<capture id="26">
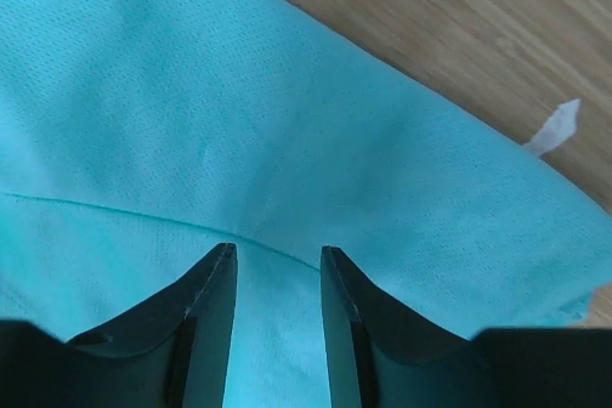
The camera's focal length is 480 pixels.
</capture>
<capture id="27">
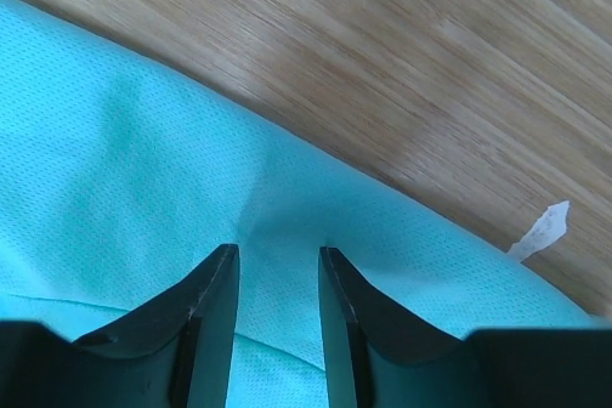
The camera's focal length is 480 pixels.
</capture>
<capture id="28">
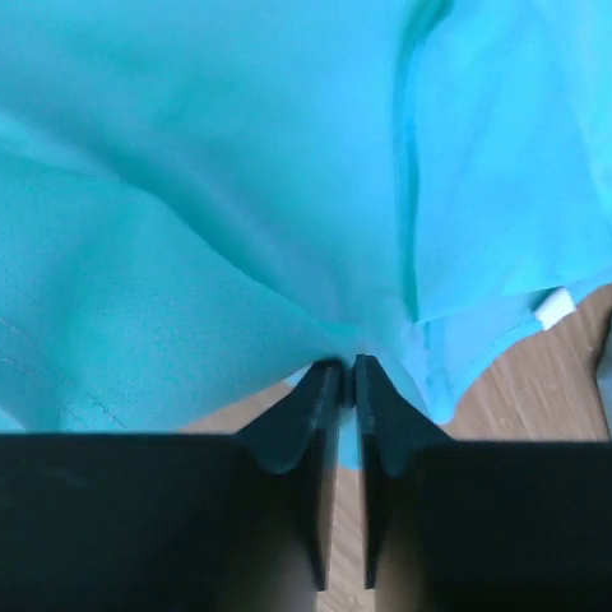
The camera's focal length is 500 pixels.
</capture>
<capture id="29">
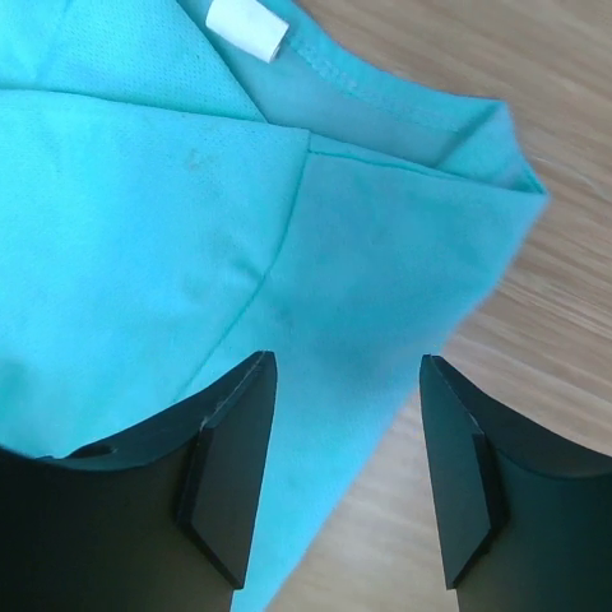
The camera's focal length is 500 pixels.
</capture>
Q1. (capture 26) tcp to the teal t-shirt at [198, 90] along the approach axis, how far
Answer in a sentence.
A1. Projected onto the approach axis, the distance from the fingertips to the teal t-shirt at [198, 90] comes to 3.9cm.

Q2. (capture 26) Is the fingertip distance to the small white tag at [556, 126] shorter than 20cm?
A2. Yep

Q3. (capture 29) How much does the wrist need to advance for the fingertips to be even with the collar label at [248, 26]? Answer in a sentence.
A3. The remaining forward travel before the fingers are even with the collar label at [248, 26] is 9.5cm.

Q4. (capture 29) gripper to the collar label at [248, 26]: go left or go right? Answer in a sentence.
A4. Relative to the end effector, the collar label at [248, 26] falls on the left.

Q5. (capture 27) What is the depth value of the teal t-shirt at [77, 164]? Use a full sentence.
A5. The distance between the camera and the teal t-shirt at [77, 164] comes out to 14.6cm.

